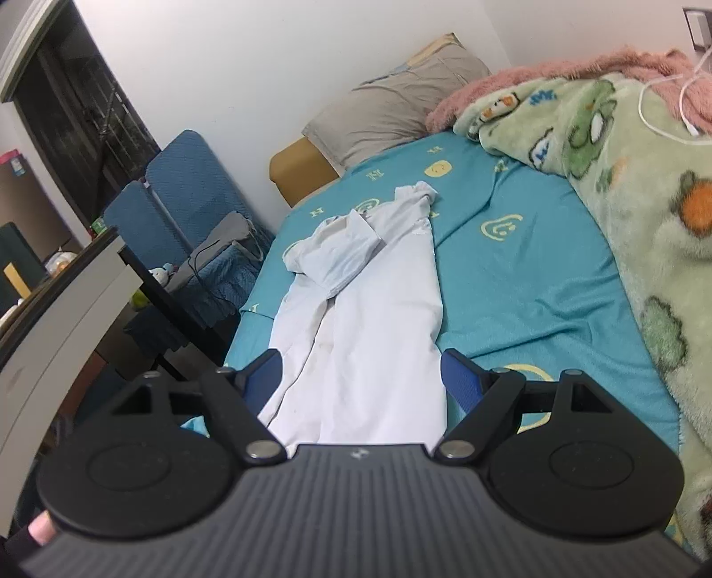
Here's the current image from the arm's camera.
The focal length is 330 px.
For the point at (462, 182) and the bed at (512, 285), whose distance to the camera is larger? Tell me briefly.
My answer is the point at (462, 182).
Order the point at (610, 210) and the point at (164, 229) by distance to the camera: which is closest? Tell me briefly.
The point at (610, 210).
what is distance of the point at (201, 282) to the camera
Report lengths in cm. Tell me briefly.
114.1 cm, roughly.
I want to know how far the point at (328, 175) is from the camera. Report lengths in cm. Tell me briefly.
About 119.0 cm from the camera.
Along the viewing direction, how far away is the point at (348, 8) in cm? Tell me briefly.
About 97.1 cm.
